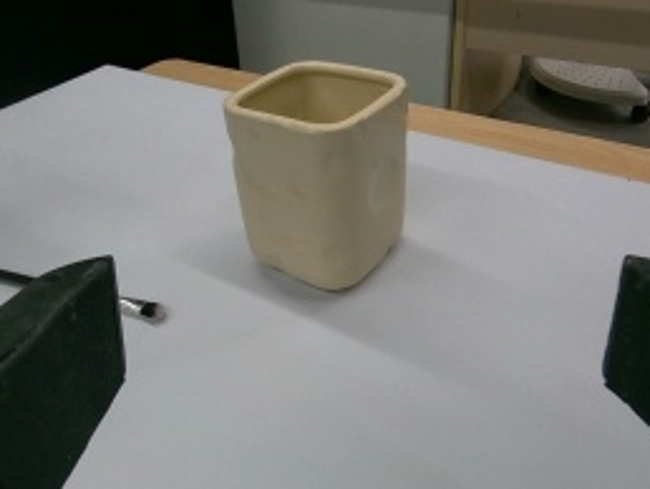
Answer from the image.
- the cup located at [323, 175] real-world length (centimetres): 13.3
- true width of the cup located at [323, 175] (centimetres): 9.5
